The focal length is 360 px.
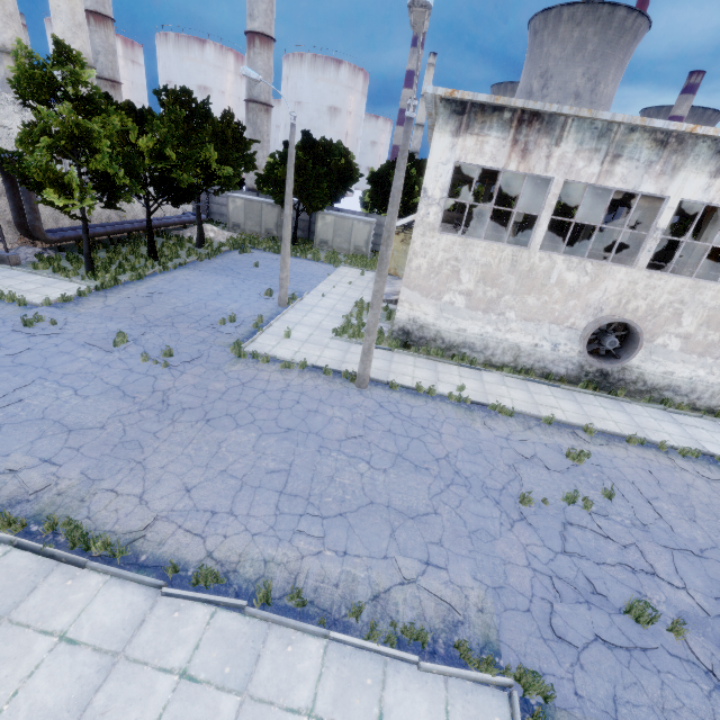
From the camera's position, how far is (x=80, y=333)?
13859 mm

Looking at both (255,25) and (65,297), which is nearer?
(65,297)

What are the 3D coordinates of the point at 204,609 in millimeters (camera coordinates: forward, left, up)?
(6207, 2686, -4296)

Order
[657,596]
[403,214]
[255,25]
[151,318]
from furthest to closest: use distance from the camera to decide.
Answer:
1. [255,25]
2. [403,214]
3. [151,318]
4. [657,596]

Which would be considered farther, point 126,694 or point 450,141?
point 450,141

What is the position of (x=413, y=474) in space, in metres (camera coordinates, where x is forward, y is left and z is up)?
(9.88, -1.47, -3.13)

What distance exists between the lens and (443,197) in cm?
1429

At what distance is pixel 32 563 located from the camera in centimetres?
643

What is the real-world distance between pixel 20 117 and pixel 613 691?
3287 cm

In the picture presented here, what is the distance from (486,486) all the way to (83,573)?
29.8 feet

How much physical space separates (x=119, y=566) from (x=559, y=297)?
16.6m

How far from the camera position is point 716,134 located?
11.7 m

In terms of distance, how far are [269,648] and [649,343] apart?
57.4ft

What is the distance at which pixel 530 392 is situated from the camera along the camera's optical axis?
15.3 m

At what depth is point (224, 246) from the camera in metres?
30.1

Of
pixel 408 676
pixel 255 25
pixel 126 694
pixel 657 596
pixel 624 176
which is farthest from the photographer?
pixel 255 25

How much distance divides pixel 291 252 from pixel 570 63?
86.0 m

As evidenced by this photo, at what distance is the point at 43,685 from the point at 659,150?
2041 centimetres

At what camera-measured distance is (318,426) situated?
36.3 feet

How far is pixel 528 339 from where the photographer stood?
16.1m

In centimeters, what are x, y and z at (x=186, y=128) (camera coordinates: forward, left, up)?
(2238, 1080, 1437)

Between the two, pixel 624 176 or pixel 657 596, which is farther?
pixel 624 176

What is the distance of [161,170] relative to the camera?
1991 cm
